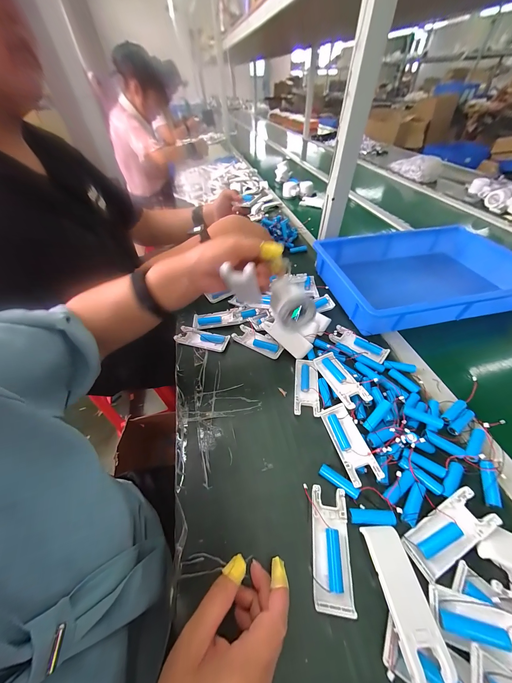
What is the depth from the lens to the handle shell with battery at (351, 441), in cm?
32.0
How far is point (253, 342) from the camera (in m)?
0.454
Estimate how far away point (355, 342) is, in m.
0.438
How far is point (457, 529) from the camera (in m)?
0.247
